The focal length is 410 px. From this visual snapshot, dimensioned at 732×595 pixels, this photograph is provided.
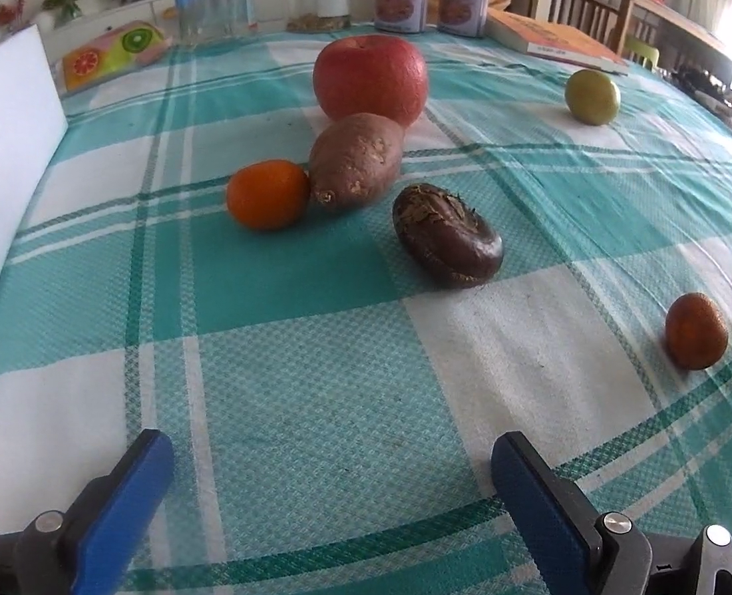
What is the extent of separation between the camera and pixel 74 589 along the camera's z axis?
1.72 inches

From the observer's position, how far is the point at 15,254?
0.511 ft

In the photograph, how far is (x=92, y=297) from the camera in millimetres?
141

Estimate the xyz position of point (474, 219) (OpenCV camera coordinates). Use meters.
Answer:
(0.042, -0.030, 0.154)

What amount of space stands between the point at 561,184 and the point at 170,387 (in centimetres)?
22.4

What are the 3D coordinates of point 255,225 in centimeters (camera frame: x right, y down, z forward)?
(-4.5, -3.0, 16.2)

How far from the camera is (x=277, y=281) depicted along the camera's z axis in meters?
0.152

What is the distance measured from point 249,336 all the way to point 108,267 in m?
0.078

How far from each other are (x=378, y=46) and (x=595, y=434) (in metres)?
0.211

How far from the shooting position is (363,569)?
0.296ft

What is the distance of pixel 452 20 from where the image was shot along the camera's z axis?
0.431m

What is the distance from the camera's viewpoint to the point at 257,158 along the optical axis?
20.9 centimetres

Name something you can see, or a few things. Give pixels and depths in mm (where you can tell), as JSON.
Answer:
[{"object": "green fruit", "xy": [593, 96], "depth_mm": 266}, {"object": "dark brown water chestnut", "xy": [446, 236]}, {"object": "sweet potato", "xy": [357, 160], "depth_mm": 154}, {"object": "red apple", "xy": [370, 80], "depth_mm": 195}, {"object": "teal checked tablecloth", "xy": [309, 388], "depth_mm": 124}]

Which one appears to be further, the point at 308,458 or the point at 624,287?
the point at 624,287

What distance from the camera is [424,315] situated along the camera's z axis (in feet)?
0.477

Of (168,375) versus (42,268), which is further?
(42,268)

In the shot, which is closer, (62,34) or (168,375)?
(168,375)
